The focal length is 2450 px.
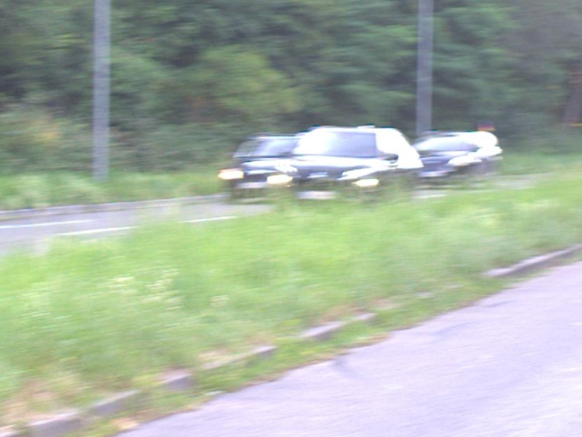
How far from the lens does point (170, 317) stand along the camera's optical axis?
1515 centimetres

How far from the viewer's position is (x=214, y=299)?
1684 cm

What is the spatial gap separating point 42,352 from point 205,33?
6090cm

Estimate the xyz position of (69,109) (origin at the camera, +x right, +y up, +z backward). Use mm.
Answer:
(-5915, 2874, -65144)

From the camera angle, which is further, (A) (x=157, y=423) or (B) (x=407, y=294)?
(B) (x=407, y=294)

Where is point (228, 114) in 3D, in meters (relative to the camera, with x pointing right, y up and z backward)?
(-1.89, 3.12, -74.62)

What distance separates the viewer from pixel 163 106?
218 feet

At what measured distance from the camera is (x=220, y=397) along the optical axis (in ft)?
46.6

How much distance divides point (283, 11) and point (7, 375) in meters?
65.2

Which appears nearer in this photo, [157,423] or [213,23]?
[157,423]

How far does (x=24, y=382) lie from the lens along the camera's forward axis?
12311 mm

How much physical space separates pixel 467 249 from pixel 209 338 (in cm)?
1077

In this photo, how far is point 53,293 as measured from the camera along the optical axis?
1582 centimetres

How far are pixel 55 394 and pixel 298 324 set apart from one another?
4909 mm

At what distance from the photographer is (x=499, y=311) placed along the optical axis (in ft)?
71.1

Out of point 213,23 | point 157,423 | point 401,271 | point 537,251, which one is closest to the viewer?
point 157,423

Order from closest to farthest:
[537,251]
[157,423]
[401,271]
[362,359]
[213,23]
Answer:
[157,423], [362,359], [401,271], [537,251], [213,23]

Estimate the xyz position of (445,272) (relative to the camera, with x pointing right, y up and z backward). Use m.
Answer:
(1.47, -0.51, -23.27)

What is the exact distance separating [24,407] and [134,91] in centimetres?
5394

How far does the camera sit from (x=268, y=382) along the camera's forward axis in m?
15.4

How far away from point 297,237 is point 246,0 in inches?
2136

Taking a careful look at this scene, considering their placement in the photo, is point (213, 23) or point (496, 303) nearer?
point (496, 303)

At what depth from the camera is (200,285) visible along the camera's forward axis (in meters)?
16.7
